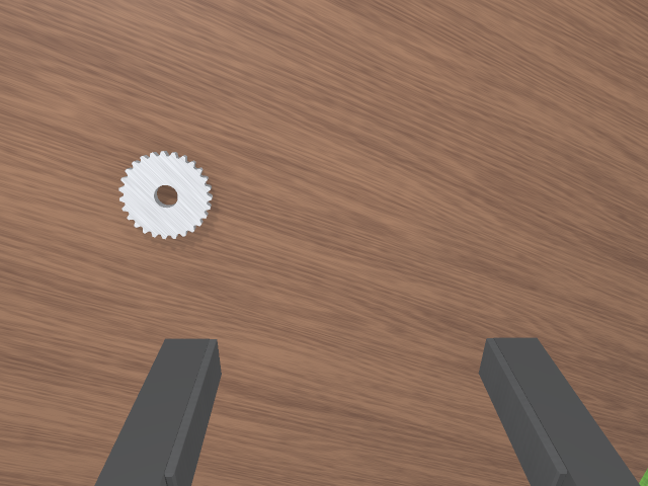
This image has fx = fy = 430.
fingertips—the surface at (626, 388) distance?
A. 30.1 inches B. 124.1 inches C. 61.1 inches D. 14.8 inches
Answer: D.
Work out how far left or right the surface at (290, 207) is from the claw.
A. 1.1 inches to the left B. 1.1 inches to the right
Answer: A.
What's the approach-axis offset to the gear from the fingertips?
A. 6.0 inches B. 3.6 inches
Answer: A.
How far does the surface at (34, 349) sit from the gripper fingertips?
A. 6.7 inches B. 10.1 inches C. 15.1 inches
Answer: B.
